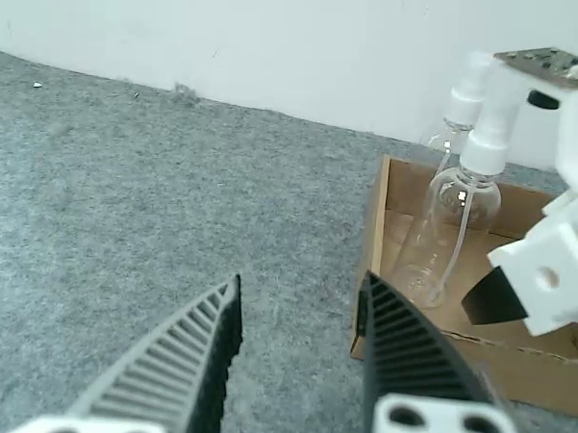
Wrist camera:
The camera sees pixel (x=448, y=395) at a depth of 8 cm.
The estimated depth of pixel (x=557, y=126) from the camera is 46 cm.
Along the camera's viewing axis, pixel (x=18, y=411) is 22 cm out.
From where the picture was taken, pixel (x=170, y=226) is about 34 cm away.
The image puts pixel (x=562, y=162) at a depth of 17 cm.
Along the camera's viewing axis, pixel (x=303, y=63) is 47 cm out.
